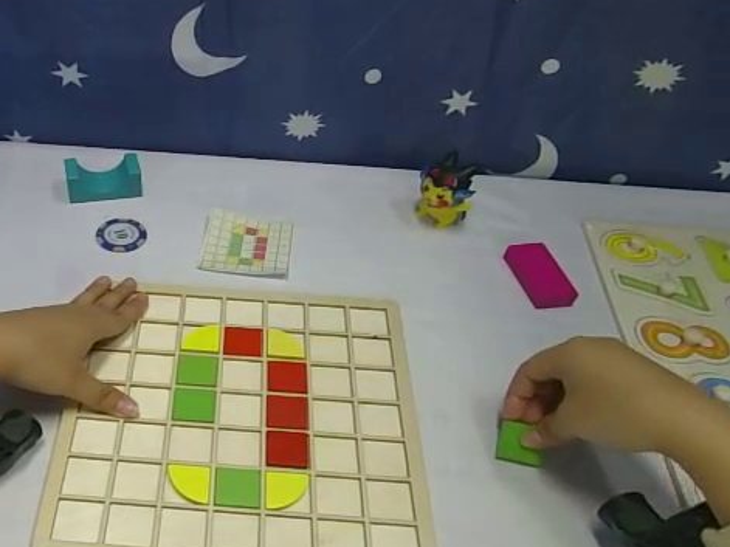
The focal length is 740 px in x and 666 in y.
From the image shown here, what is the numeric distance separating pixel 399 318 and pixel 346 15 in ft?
0.843

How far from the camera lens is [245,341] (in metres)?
0.503

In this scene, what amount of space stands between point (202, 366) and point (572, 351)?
0.723 ft

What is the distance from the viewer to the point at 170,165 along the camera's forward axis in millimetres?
636

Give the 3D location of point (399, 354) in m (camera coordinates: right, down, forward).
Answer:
(0.022, 0.062, 0.527)

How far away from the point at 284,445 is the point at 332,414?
4.2cm

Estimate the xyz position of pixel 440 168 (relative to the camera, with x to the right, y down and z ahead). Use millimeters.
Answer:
(55, -90, 607)

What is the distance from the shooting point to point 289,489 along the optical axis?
42.9cm

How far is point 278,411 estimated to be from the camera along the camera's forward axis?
468 mm

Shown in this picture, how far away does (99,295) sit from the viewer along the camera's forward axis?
0.491 metres

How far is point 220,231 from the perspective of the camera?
0.582 metres

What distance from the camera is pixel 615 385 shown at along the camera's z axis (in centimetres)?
42.8

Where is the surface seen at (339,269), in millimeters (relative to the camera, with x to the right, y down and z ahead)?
(-20, -3, 578)

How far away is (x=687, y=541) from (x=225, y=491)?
232mm

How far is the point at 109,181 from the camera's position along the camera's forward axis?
1.885 feet

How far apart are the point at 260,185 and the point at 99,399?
0.281m

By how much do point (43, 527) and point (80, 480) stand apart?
0.036m

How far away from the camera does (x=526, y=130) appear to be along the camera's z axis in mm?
699
